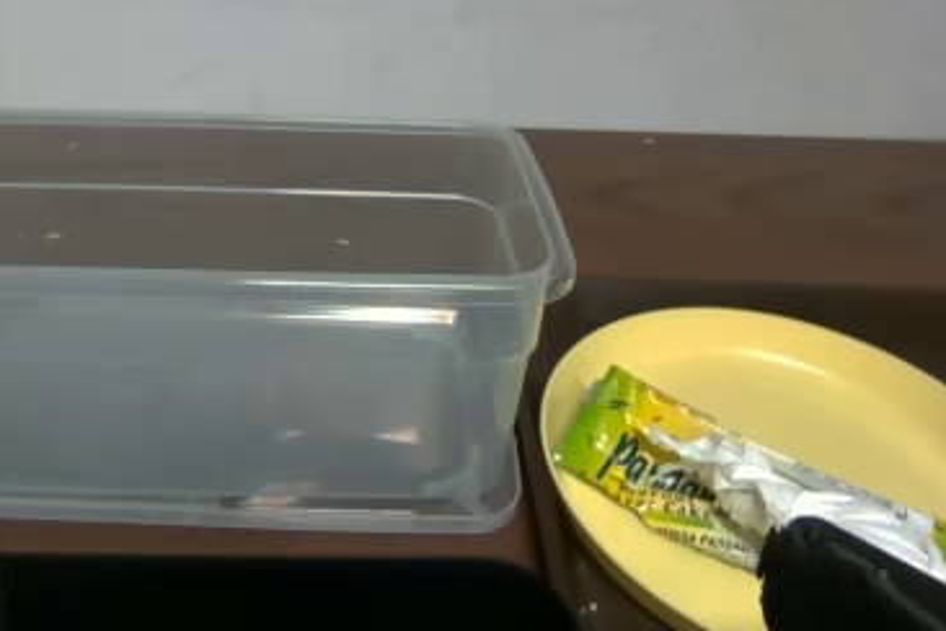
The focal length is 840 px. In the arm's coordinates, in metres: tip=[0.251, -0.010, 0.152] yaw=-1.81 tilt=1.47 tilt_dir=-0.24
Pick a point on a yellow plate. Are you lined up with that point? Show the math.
Yellow plate: pixel (792, 384)
Where the gripper would land if lowered straight down: below the image
Gap right in the image: about 0.192 m
Gap up in the image: about 0.223 m
Image right, in the arm's axes = (cos(yaw), sin(yaw)) = (cos(-1.81), sin(-1.81)) = (-0.237, -0.972)
Image up, in the arm's axes = (-sin(yaw), cos(yaw)) = (0.972, -0.237)
Move = gap right * image right + gap up * image up = 0.192 * (-0.237, -0.972) + 0.223 * (0.972, -0.237) = (0.171, -0.239) m
Target = tip + move = (0.251, -0.010) + (0.171, -0.239) = (0.422, -0.249) m
Length of the move = sqrt(0.171^2 + (-0.239)^2) = 0.294 m
Lined up (within 0.02 m)? 0.294 >= 0.02, so no
